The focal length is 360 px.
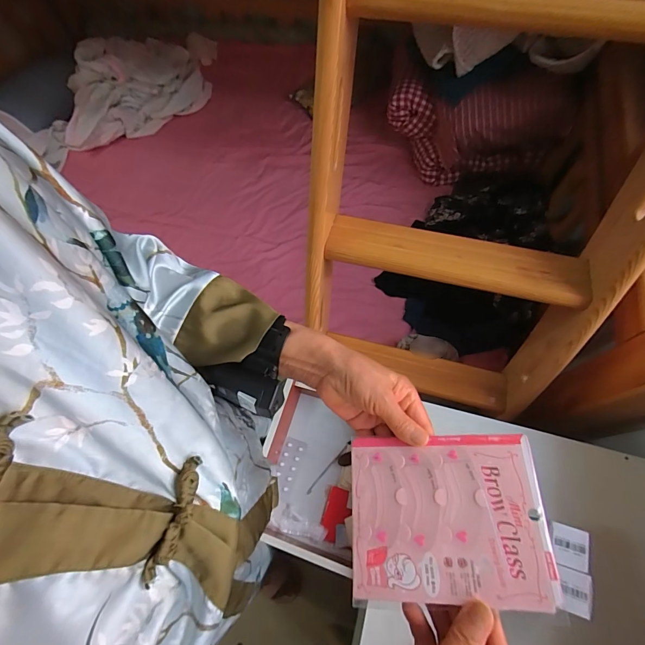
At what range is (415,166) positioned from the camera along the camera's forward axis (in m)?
1.12

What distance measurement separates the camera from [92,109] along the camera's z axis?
1.21 meters

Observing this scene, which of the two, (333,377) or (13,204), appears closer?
(13,204)

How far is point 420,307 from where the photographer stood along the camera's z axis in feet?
3.19

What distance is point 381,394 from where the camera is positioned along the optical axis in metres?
0.33

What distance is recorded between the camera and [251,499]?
1.268 ft

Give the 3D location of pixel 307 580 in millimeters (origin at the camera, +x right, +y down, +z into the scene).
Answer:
(-44, 753, 1049)

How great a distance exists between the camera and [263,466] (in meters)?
0.45

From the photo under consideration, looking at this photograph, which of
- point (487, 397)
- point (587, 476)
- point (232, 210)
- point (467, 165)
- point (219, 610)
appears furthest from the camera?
point (232, 210)

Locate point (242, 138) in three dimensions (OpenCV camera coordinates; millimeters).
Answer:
(-284, -659, 1284)

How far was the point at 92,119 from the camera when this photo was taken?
3.982 feet

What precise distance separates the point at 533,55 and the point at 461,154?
25.5 cm

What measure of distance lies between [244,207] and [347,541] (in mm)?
974

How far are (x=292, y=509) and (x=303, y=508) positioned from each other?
0.02 metres

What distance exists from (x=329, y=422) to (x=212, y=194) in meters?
0.89

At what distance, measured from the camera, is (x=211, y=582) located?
266mm

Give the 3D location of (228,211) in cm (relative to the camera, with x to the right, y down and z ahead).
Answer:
(-30.6, -36.3, 117.5)

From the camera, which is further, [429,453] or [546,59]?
[546,59]

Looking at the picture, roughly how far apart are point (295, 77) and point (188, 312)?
48.22 inches

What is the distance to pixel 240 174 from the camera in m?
1.21

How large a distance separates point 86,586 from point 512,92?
1.22 m

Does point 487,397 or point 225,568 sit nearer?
point 225,568

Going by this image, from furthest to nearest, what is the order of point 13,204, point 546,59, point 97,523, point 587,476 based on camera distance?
point 546,59 → point 587,476 → point 97,523 → point 13,204
